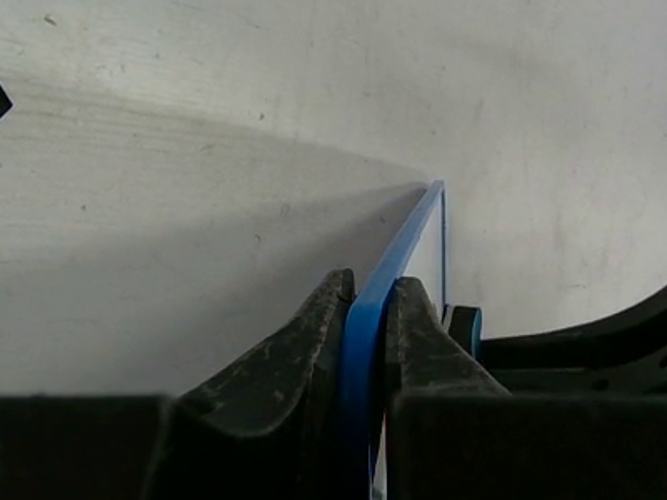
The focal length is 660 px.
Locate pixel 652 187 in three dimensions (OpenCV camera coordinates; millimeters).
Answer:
(307, -60, 599)

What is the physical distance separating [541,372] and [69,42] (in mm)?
255

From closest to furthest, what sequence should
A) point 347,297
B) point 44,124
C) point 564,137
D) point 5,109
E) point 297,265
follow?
1. point 347,297
2. point 5,109
3. point 44,124
4. point 297,265
5. point 564,137

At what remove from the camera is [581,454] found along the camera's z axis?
3.3 centimetres

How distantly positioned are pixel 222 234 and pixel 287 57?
3.45 inches

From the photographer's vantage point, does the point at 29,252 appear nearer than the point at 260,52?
Yes

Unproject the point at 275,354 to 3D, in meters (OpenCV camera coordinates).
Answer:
(-0.008, 0.015, 0.099)

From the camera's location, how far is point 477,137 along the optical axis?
16.06 inches

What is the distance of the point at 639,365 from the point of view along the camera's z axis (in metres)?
0.29

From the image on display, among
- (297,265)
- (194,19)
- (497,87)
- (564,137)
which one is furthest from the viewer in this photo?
(564,137)

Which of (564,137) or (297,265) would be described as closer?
(297,265)

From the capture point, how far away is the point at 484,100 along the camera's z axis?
16.05 inches

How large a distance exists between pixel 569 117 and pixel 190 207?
12.65 inches

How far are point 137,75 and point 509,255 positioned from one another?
282mm

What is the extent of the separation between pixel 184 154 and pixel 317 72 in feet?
0.27

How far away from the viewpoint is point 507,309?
0.45 m

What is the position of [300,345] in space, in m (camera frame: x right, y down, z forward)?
(-0.005, 0.014, 0.101)

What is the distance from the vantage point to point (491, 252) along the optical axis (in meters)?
0.43

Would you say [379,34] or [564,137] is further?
[564,137]

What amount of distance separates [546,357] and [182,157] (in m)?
0.21

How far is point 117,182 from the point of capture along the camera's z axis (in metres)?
0.26

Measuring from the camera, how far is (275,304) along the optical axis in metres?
0.32

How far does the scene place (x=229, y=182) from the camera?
0.29 m
